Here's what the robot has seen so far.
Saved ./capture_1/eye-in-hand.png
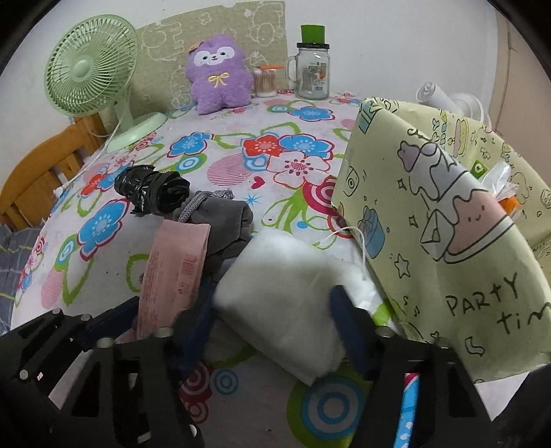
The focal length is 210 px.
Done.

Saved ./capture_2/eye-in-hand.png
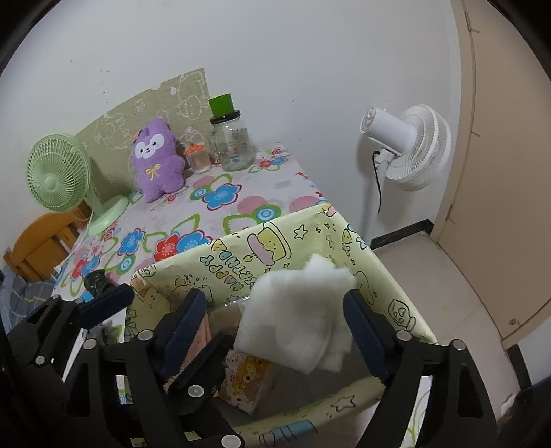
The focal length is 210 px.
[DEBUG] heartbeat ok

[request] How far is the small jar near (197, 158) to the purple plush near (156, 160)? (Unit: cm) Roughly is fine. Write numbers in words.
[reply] eleven centimetres
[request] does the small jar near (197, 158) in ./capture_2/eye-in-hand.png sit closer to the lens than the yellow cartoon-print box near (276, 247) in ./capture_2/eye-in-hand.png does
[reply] no
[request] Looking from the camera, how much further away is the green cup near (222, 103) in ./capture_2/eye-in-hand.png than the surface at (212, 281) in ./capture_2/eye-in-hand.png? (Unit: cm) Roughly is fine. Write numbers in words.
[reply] nineteen centimetres
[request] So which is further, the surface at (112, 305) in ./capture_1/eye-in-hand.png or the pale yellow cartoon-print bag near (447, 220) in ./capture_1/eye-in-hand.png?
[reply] the surface at (112, 305) in ./capture_1/eye-in-hand.png
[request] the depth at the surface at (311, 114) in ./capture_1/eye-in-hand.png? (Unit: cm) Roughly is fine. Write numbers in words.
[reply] thirty-three centimetres
